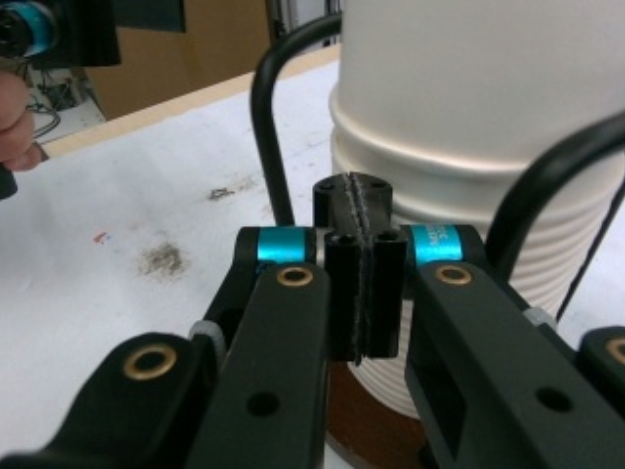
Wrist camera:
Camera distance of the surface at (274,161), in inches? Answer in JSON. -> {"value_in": 4.9}
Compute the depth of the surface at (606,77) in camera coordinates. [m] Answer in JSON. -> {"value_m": 0.076}
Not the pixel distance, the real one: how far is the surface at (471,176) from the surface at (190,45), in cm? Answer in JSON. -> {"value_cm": 163.0}
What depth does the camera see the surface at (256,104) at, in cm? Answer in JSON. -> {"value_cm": 11.6}
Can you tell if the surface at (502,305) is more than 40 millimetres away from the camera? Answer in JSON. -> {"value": true}
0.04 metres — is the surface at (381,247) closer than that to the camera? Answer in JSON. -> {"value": false}
